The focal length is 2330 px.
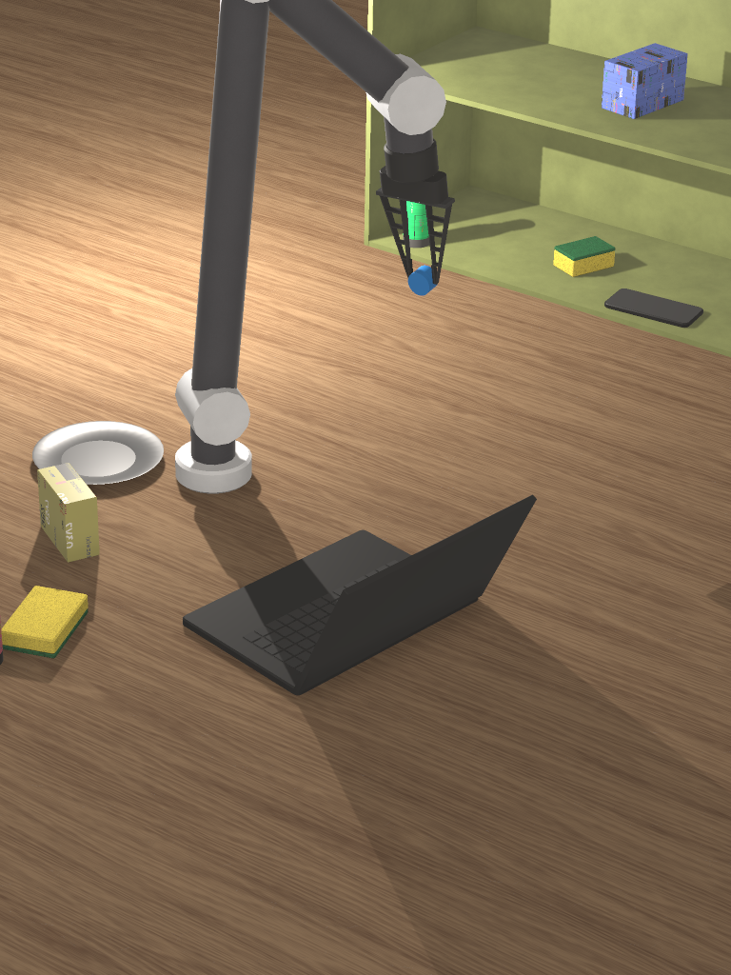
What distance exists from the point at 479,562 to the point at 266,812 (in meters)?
0.456

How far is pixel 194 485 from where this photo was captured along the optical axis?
3.171 metres

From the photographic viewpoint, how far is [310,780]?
2622 mm

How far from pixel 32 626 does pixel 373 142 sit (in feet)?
4.251

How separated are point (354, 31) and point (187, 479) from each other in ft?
2.141

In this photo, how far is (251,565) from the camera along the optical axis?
3017mm

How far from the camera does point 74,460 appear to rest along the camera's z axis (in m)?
3.241

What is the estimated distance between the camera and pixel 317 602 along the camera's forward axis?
2.919 m

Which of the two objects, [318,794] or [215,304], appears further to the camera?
[215,304]

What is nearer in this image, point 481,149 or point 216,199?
point 216,199

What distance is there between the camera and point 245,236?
3.028 meters

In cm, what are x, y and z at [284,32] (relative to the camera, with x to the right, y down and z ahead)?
(-16.9, -94.4, 483.2)

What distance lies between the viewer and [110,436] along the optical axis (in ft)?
10.813

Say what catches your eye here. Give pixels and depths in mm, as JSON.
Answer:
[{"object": "box", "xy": [69, 512], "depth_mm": 2980}, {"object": "plate", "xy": [100, 450], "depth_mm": 3266}]

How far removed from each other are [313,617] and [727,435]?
0.777 metres

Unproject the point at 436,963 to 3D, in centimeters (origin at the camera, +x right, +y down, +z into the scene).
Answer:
(7.2, 48.3, 236.1)

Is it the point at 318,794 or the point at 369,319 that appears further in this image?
the point at 369,319

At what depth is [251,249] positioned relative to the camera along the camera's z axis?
3.879 m
